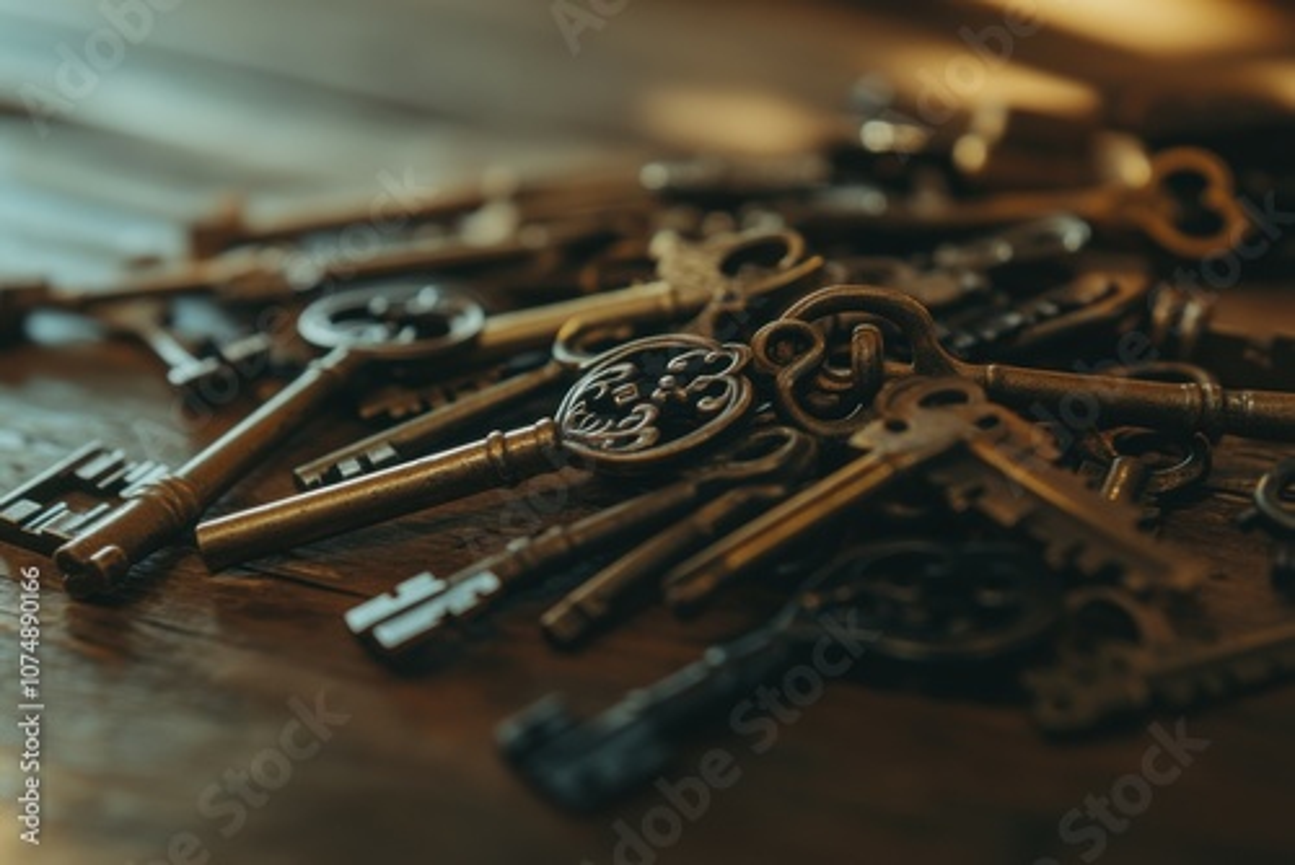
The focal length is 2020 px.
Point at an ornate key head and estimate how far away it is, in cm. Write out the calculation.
Pixel: (656, 402)
Edge pixels: (563, 433), (744, 369)
Span in the image = sqrt((744 - 563)^2 + (433 - 369)^2) = 192 px
Real span: about 2.5 cm
Distance = focal length * real span / span in the image = 2020 * 2.5 / 192 = 26.3 cm
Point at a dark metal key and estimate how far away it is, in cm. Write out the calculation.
Pixel: (565, 542)
Edge pixels: (358, 635), (809, 438)
Span in the image = sqrt((809 - 358)^2 + (635 - 438)^2) = 492 px
Real span: about 6.0 cm
Distance = focal length * real span / span in the image = 2020 * 6.0 / 492 = 24.6 cm
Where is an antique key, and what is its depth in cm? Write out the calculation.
Pixel: (586, 428)
Edge pixels: (203, 552), (742, 376)
Span in the image = sqrt((742 - 203)^2 + (552 - 376)^2) = 567 px
Real span: about 7.3 cm
Distance = focal length * real span / span in the image = 2020 * 7.3 / 567 = 26.0 cm
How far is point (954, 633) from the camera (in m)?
0.228
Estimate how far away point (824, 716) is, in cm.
23.4
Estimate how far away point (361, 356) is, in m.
0.294
